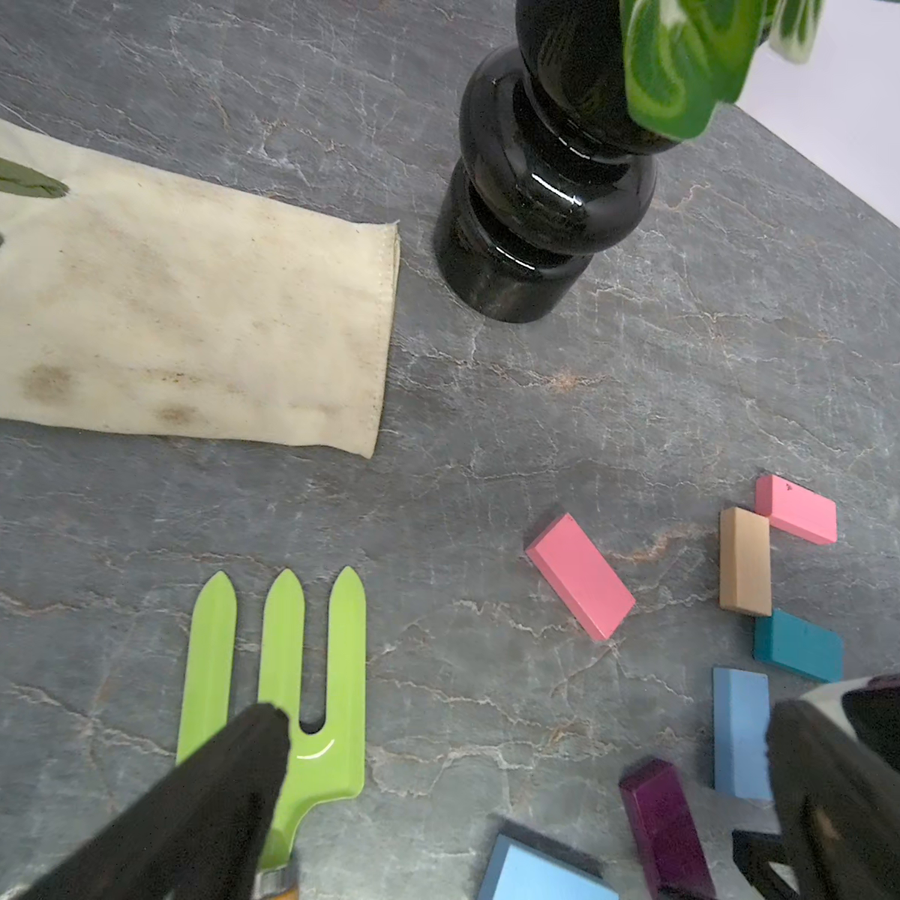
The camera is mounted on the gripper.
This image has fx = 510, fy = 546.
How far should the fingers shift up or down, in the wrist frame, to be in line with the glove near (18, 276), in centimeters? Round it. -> up by 5
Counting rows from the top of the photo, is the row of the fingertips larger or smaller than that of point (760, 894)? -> Smaller
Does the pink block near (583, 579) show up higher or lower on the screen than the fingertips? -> Higher
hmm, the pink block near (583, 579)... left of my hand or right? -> right
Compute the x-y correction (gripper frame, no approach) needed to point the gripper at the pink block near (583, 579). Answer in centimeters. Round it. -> right by 4, down by 9
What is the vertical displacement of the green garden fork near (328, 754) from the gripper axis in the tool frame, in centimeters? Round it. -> down by 12
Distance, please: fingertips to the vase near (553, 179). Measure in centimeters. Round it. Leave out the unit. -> 21
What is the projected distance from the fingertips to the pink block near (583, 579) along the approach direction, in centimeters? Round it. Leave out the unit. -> 15
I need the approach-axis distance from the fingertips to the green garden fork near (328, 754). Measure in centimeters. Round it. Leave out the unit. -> 7
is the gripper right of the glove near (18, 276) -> Yes
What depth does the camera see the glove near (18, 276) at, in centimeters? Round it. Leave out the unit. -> 21
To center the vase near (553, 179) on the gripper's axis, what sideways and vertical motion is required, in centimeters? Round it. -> right by 2, up by 8
